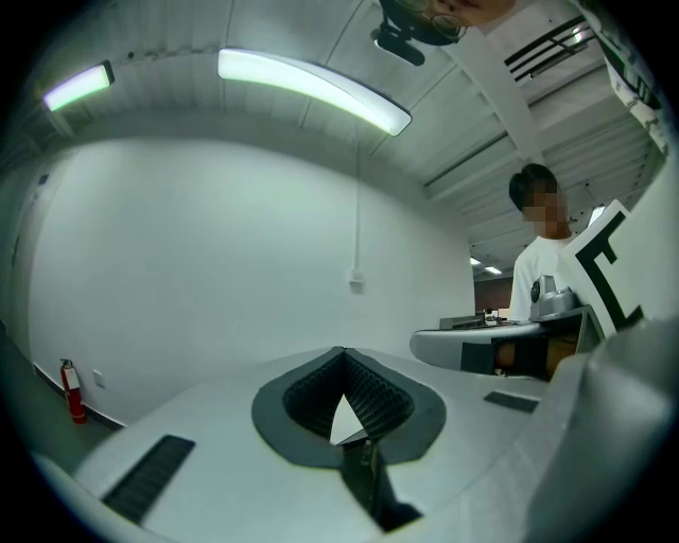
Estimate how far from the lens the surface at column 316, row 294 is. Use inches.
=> 37.3
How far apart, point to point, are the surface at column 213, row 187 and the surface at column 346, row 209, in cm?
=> 90.7
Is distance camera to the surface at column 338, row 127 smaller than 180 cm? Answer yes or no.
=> yes
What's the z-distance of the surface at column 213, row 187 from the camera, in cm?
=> 76.4
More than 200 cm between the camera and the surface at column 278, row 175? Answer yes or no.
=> no
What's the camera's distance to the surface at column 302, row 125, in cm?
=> 109.7
